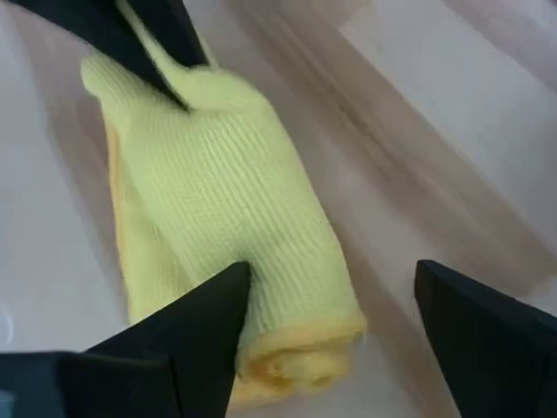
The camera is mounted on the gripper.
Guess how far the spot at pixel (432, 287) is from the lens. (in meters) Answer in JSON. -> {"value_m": 0.092}
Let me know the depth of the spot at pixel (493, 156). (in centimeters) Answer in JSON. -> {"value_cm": 10.9}
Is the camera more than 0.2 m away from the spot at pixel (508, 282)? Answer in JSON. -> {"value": false}
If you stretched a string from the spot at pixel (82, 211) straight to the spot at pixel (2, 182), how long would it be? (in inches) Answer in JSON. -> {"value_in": 2.2}
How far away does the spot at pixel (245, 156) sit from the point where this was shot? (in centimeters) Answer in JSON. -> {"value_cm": 12.0}
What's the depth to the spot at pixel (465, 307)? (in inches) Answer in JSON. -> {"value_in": 3.0}
